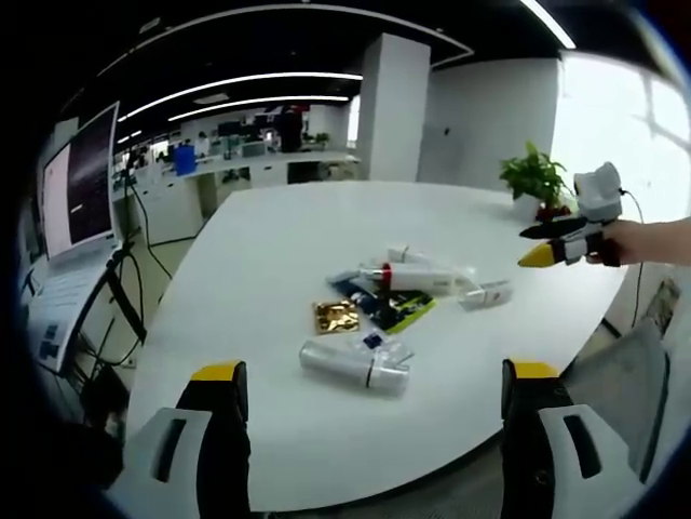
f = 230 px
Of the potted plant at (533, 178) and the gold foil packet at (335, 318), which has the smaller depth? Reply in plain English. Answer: Between the potted plant at (533, 178) and the gold foil packet at (335, 318), the one more in the foreground is the gold foil packet.
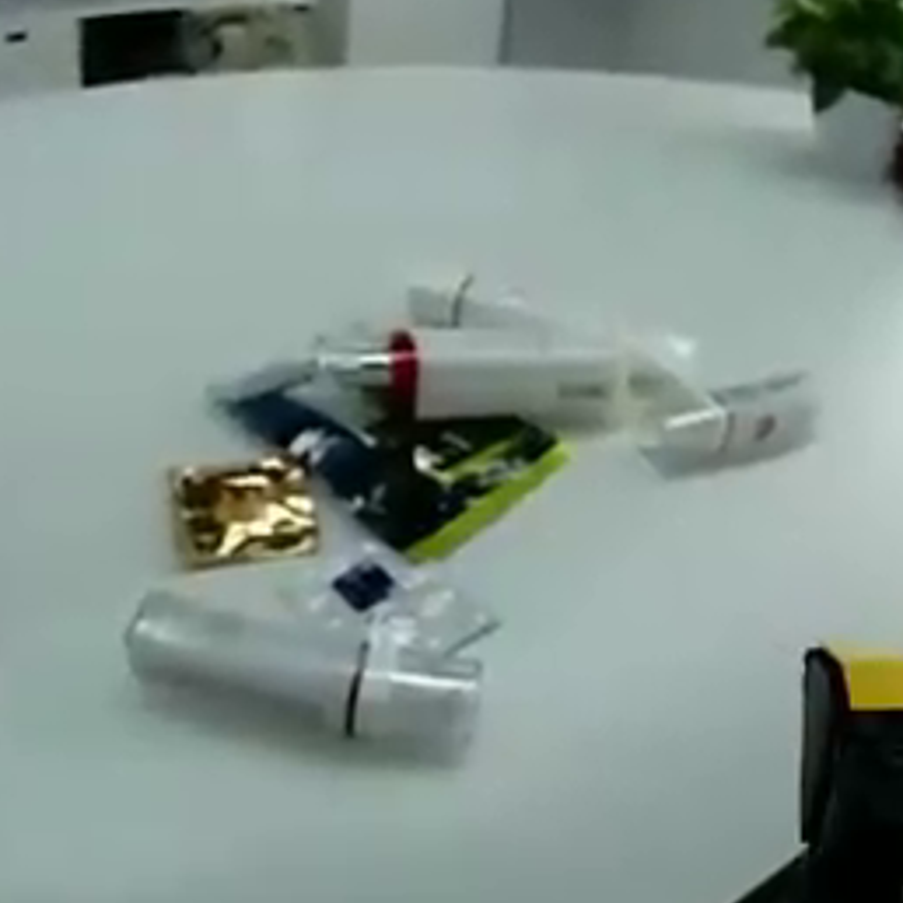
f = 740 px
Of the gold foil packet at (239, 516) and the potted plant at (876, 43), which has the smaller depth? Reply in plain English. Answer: Between the gold foil packet at (239, 516) and the potted plant at (876, 43), the one more in the foreground is the gold foil packet.
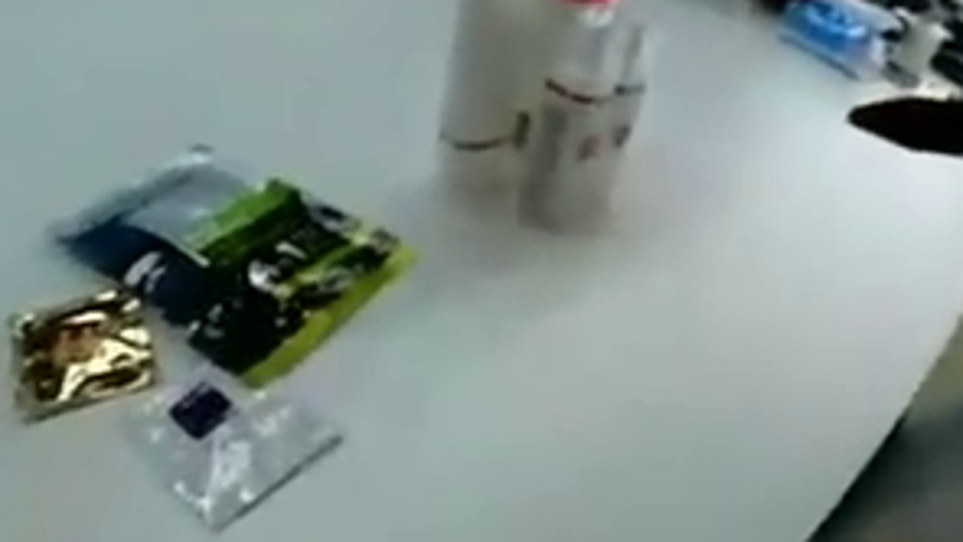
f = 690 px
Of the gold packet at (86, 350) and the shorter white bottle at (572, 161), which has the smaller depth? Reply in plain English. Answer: Between the gold packet at (86, 350) and the shorter white bottle at (572, 161), the one more in the foreground is the gold packet.
